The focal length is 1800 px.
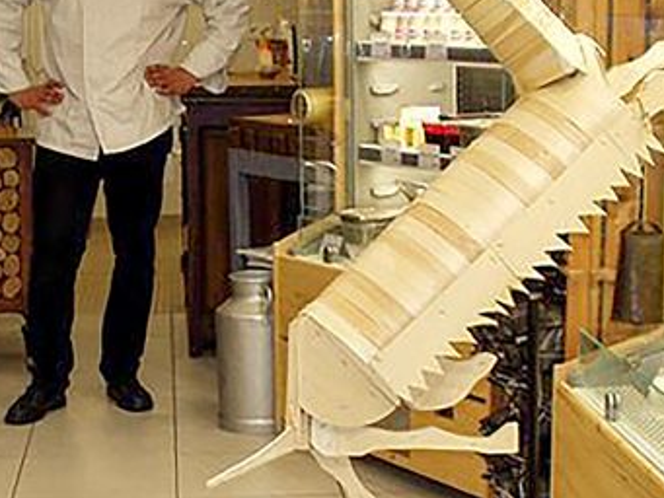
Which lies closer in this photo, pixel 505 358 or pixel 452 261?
pixel 452 261

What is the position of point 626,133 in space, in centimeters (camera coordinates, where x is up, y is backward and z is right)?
(15, -248, 39)

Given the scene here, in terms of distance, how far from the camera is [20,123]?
8.90 m

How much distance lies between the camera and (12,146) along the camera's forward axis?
271 inches

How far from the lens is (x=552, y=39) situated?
2.48m

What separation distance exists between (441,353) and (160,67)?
157 inches

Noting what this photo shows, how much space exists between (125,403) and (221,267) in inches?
40.8

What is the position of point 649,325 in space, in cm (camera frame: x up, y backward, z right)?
(-17, -396, 68)

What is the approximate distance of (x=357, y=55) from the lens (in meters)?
5.57

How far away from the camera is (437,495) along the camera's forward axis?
5.16 m

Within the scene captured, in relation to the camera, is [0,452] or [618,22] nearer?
[618,22]

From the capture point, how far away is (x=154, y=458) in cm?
563

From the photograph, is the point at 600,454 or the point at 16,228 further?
the point at 16,228

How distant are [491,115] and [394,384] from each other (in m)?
3.08

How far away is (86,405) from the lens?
635 cm

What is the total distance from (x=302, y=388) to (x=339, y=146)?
326 cm

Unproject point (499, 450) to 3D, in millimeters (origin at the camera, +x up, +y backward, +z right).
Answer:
(-286, -2575, 237)

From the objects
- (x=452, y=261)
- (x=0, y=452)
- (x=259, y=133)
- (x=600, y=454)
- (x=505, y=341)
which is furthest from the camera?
(x=259, y=133)

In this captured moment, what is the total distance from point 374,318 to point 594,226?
1719 millimetres

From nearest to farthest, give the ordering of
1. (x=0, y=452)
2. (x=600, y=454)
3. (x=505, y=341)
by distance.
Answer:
(x=600, y=454) → (x=505, y=341) → (x=0, y=452)

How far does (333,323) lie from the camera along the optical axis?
7.71 feet

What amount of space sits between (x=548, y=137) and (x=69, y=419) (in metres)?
3.95

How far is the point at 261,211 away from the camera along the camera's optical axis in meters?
7.15
